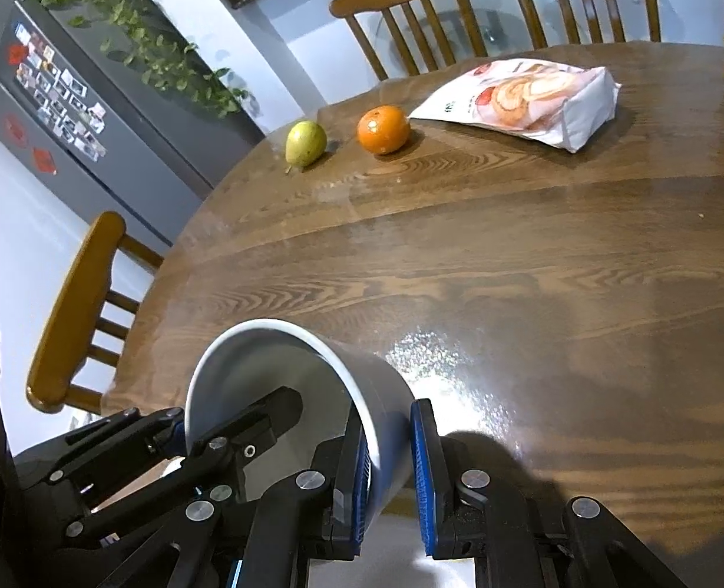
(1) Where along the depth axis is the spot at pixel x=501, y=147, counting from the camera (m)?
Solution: About 0.323 metres.
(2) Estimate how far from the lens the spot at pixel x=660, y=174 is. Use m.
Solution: About 0.218 metres.
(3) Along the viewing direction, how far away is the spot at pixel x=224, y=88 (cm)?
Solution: About 121.7 centimetres.
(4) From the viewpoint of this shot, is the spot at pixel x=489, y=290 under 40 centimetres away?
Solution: Yep.
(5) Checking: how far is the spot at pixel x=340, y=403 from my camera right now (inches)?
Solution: About 6.1 inches.
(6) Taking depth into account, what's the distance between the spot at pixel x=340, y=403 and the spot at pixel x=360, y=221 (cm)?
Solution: About 23.8 centimetres.
